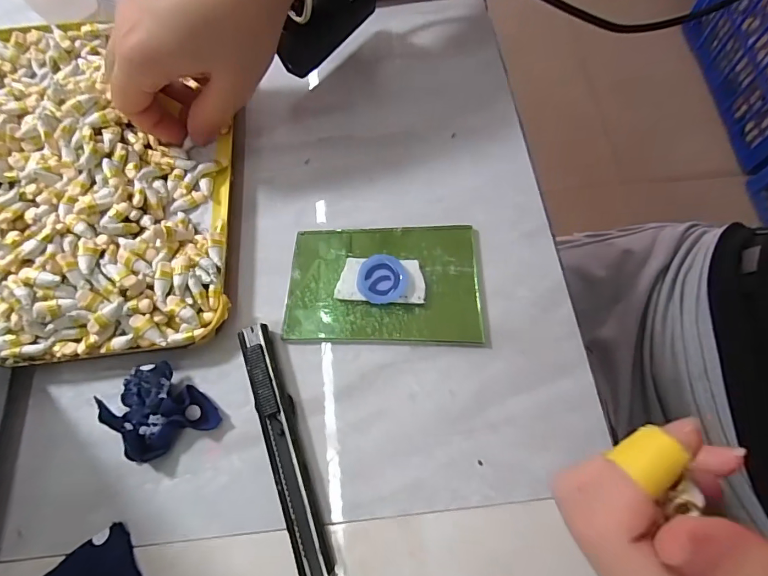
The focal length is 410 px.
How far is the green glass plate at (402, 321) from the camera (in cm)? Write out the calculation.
Endpoints: (287, 287), (482, 287)
Real size ~ 10.7 cm
Size in pixels = 482 - 287 = 195 px
Distance from the camera = focal length * real size / size in pixels = 410 * 10.7 / 195 = 22.5 cm
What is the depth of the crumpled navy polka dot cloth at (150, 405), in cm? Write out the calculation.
Endpoints: (125, 457), (209, 398)
Real size ~ 5.0 cm
Size in pixels = sqrt((209 - 125)**2 + (457 - 398)**2) = 103 px
Distance from the camera = focal length * real size / size in pixels = 410 * 5.0 / 103 = 19.9 cm
